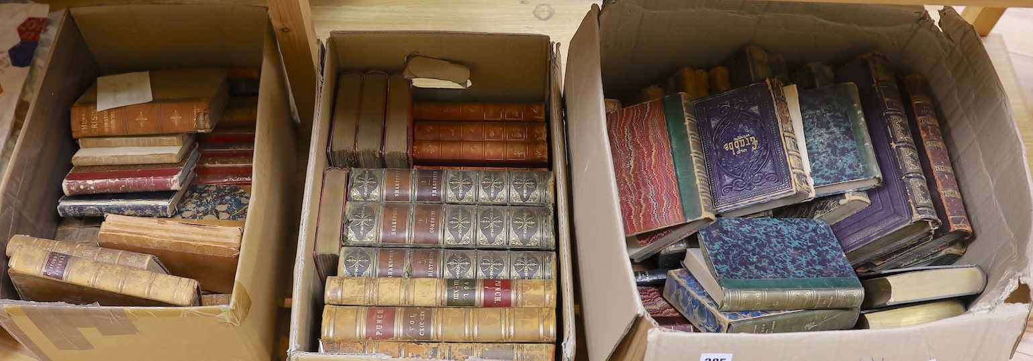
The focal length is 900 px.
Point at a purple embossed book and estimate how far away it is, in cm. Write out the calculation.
Position in the image: (897, 167)
Edge pixels: (876, 52), (891, 251)
Span in the image = sqrt((891 - 876)^2 + (251 - 52)^2) = 200 px
Physical span: about 20.2 cm
Depth = focal length * physical span / span in the image = 900 * 20.2 / 200 = 90.9 cm
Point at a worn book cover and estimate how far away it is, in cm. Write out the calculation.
Position in the image: (446, 263)
Edge pixels: (339, 263), (554, 265)
Span in the image = sqrt((554 - 339)^2 + (265 - 263)^2) = 215 px
Physical span: about 22.2 cm
Depth = focal length * physical span / span in the image = 900 * 22.2 / 215 = 92.9 cm
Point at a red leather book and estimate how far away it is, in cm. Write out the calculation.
Position in the image: (129, 178)
Edge pixels: (61, 184), (193, 169)
Span in the image = sqrt((193 - 61)^2 + (184 - 169)^2) = 133 px
Physical span: about 14.5 cm
Depth = focal length * physical span / span in the image = 900 * 14.5 / 133 = 98.1 cm
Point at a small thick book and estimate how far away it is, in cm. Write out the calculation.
Position in the image: (439, 324)
Edge pixels: (323, 322), (555, 326)
Span in the image = sqrt((555 - 323)^2 + (326 - 322)^2) = 232 px
Physical span: about 22.9 cm
Depth = focal length * physical span / span in the image = 900 * 22.9 / 232 = 88.8 cm
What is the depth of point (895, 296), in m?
0.849
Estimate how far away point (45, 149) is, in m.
0.972
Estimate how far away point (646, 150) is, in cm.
92.1
